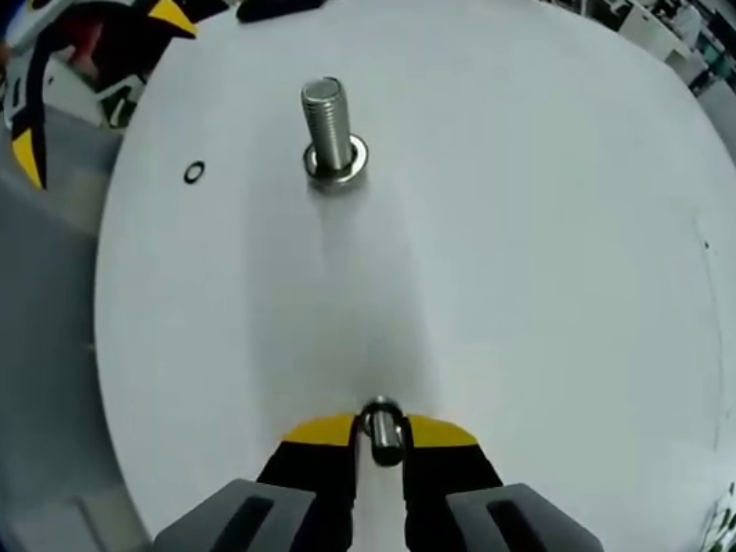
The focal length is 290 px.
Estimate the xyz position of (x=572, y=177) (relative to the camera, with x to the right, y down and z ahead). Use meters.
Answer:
(0.147, -0.073, 0.166)

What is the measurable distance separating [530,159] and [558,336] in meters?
0.12

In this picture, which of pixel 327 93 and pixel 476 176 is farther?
pixel 476 176

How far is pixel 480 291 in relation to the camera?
147 mm

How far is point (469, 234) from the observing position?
15.5 cm

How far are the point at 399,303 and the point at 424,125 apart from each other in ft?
0.40

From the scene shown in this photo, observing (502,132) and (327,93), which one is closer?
(327,93)

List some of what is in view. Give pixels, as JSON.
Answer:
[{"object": "short silvery stud", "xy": [383, 430]}]

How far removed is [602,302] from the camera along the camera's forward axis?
14.3cm

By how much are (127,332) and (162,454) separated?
8.4 cm

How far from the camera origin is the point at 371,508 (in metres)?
0.12

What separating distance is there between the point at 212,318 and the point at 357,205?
0.340 feet

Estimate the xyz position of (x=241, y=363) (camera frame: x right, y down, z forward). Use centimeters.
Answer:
(-6.7, 4.6, 14.0)

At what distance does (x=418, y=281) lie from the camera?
14.9 cm

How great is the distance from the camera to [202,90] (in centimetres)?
20.0

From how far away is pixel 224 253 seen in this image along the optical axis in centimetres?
15.6

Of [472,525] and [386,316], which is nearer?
[472,525]

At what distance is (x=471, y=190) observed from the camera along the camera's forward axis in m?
0.16
